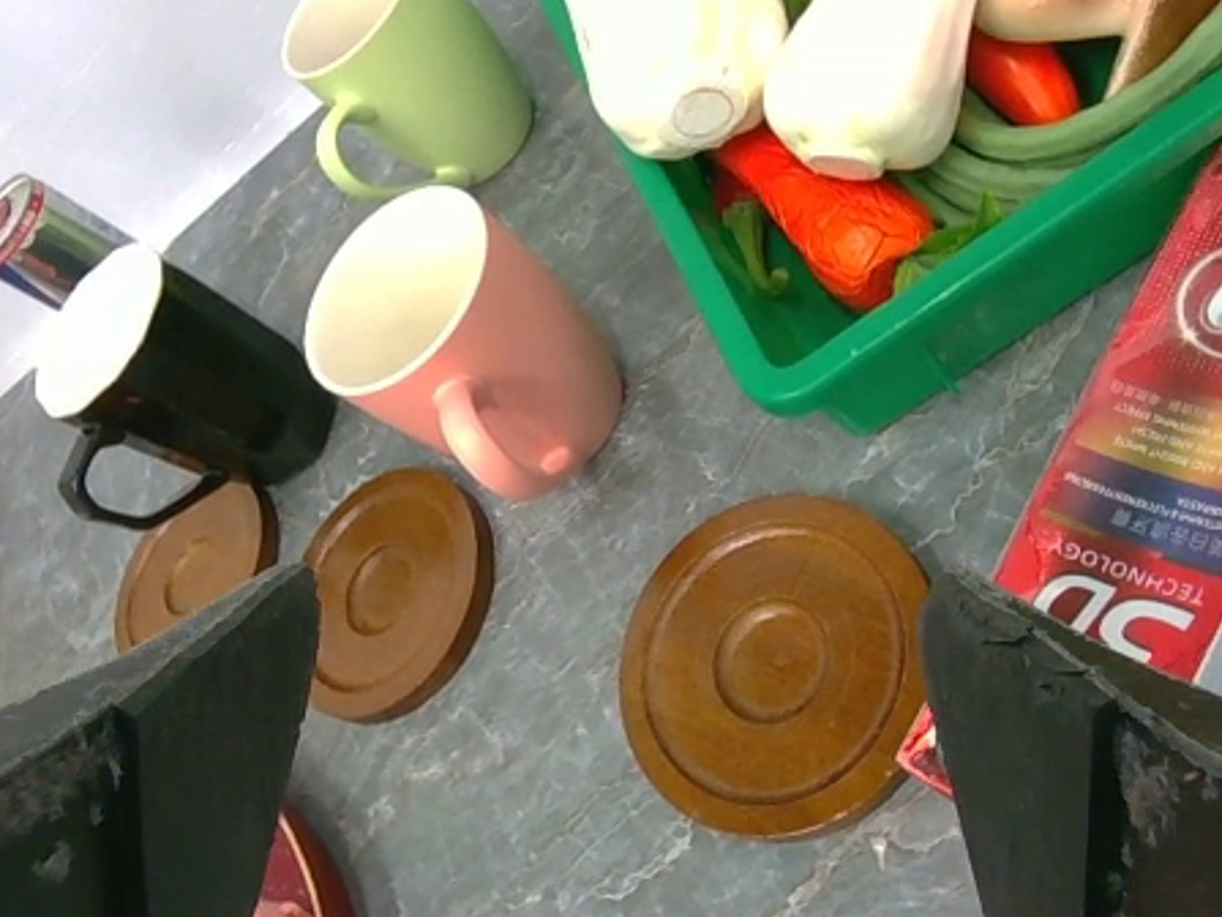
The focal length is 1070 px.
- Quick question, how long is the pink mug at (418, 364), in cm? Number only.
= 11.9
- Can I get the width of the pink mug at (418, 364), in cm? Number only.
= 7.5
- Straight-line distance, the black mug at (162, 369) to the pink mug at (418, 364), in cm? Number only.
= 16.3
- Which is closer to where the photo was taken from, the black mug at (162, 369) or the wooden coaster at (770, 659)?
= wooden coaster
